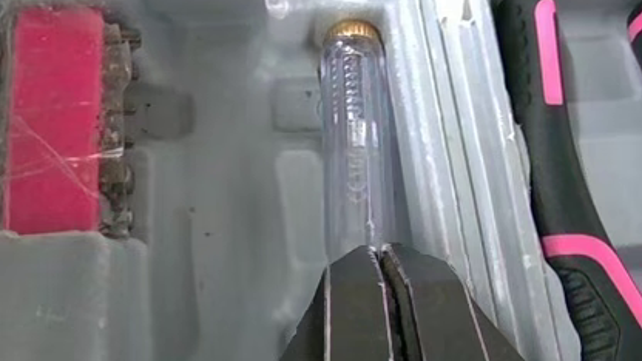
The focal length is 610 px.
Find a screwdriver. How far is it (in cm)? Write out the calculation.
Pixel: (357, 136)
Opposite edges: (323, 141), (391, 138)
Apparent size = √((391 - 323)² + (141 - 138)²) = 68 px
Actual size ≈ 1.3 cm
Distance from the camera = focal length × actual size / apparent size = 610 × 1.3 / 68 = 11.7 cm
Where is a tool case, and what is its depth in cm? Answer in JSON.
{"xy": [230, 20], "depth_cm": 12.7}
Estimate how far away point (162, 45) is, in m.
0.126
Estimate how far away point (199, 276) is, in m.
0.117
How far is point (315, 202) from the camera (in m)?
0.120
